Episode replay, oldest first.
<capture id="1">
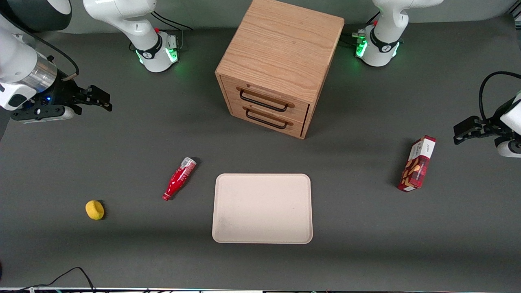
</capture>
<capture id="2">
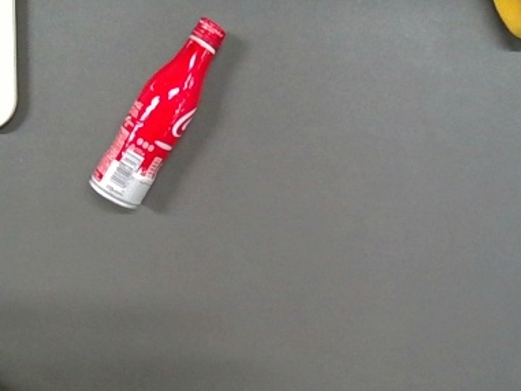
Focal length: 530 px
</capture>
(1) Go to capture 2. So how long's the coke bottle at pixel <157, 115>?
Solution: 19 cm
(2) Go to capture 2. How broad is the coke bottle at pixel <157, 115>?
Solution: 5 cm
